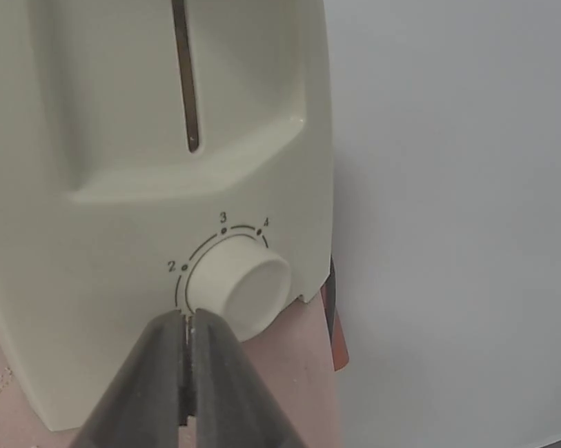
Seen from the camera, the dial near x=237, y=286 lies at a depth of 3.8 inches.
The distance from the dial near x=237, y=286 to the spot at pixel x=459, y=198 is 12.2 inches.
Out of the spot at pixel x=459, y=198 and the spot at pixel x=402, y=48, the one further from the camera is the spot at pixel x=459, y=198.
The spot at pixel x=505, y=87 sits 11.5 inches from the camera.
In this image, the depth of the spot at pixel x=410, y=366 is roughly 17.7 inches.
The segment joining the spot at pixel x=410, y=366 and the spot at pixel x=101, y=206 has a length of 18.2 inches.
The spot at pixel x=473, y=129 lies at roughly 12.2 inches from the camera.
